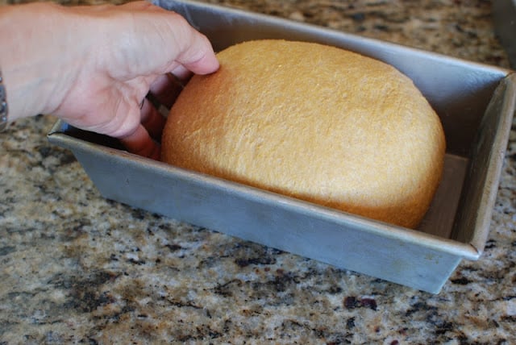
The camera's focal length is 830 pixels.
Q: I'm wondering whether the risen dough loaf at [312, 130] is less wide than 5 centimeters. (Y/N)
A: N.
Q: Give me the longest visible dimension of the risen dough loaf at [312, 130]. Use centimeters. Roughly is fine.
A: 16 centimeters.
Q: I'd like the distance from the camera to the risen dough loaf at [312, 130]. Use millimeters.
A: 492 millimeters.
